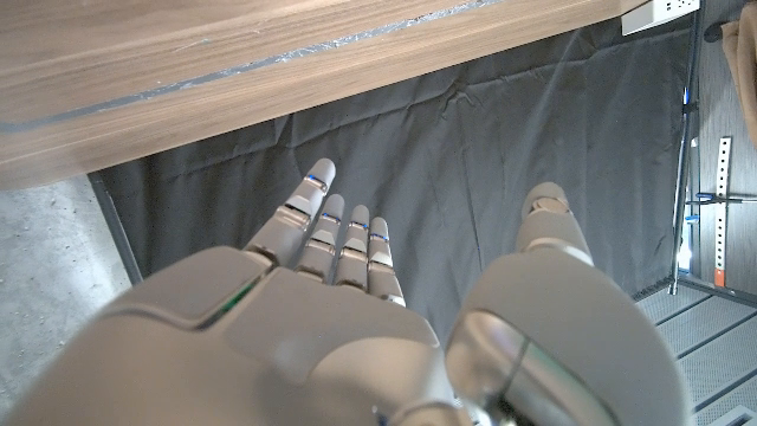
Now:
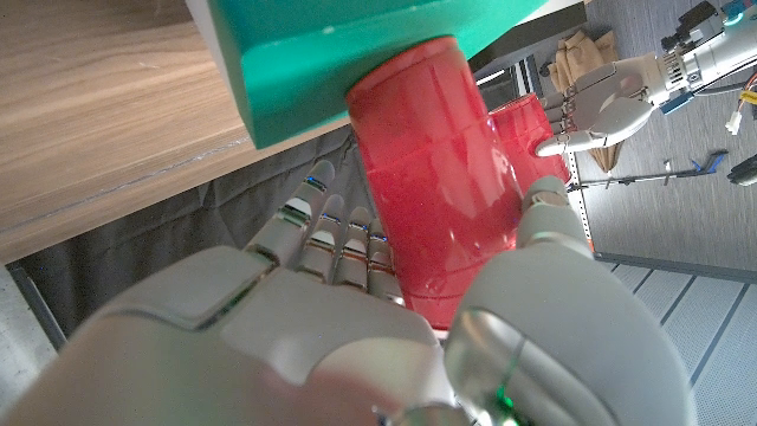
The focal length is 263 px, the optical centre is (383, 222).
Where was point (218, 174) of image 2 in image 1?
[298, 106]
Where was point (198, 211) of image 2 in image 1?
[272, 148]
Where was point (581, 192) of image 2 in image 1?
[726, 207]
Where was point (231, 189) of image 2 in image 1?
[310, 128]
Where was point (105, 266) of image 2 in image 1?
[176, 194]
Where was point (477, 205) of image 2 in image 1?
out of view
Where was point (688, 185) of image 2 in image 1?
out of view
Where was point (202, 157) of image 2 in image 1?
[288, 62]
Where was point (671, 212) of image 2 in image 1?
out of view
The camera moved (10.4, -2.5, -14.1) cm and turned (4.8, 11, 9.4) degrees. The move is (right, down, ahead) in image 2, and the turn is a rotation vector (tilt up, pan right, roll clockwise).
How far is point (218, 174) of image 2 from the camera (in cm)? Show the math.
Same point in image 1: (298, 106)
Lens distortion: small, but non-square pixels can throw off triangulation
Depth by eye ≈ 62.4 cm
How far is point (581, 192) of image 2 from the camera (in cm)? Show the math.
Same point in image 1: (726, 207)
Lens distortion: small
Without the rotation = (726, 207) rotated by (-4.8, -11, -9.4) degrees = (610, 188)
Disparity in x = 610 − 581 = 29 px
Pixels from centre = 610 − 383 = 227 px
Depth = (focal length × move right − pixels from centre × move ahead) / disparity = (263 × 10.4 − 227 × (-14.1)) / 29 = (2735.2 − (-3200.7)) / 29 = 5935.9 / 29 = 204.7 cm
